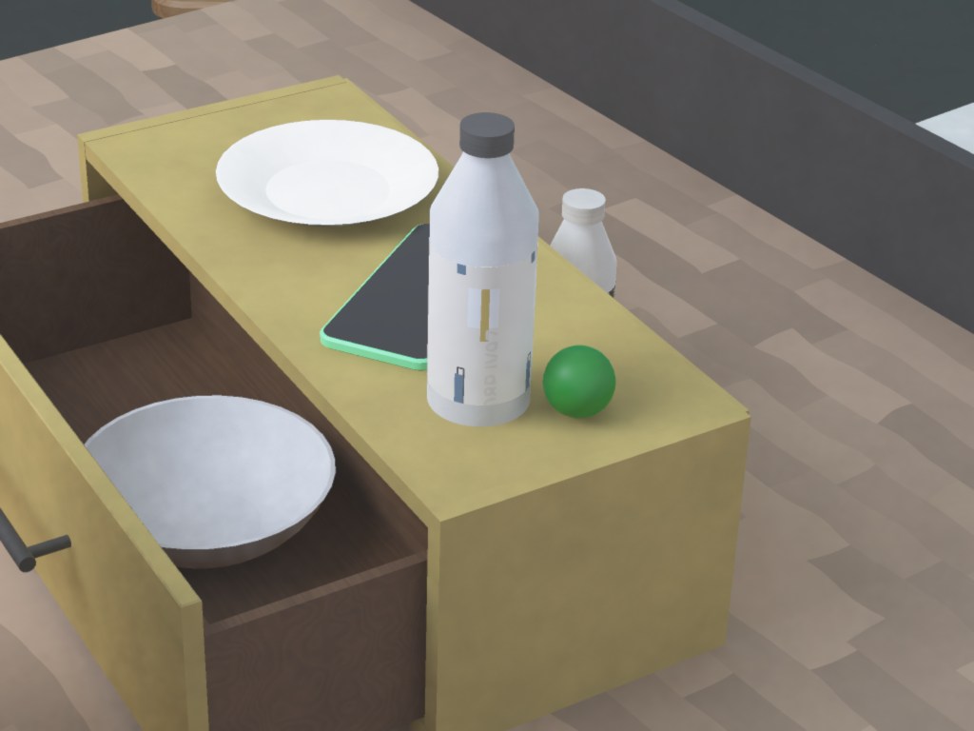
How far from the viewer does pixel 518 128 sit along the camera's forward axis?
197.6 centimetres

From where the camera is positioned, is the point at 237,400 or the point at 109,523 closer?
the point at 109,523

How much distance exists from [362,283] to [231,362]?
0.785 ft

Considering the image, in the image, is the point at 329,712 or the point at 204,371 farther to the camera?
the point at 204,371

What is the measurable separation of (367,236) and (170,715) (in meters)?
0.38

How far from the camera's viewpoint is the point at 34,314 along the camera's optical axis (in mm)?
1581

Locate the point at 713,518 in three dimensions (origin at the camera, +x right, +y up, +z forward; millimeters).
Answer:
(137, -92, 1312)

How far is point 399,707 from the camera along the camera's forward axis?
1.28m

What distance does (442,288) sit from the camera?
48.35 inches

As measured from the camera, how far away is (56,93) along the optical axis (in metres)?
2.01

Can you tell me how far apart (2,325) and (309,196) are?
0.851ft

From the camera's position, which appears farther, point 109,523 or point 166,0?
point 166,0

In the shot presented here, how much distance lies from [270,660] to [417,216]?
385 millimetres

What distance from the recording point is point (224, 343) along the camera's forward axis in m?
1.61

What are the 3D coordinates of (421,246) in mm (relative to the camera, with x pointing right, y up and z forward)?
(-43, 78, 1425)

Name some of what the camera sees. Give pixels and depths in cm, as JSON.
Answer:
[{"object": "bottle", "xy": [482, 281], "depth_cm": 121.4}, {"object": "bowl", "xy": [216, 475], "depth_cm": 147.6}]

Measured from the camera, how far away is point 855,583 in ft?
4.71

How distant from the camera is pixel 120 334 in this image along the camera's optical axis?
163.0 cm
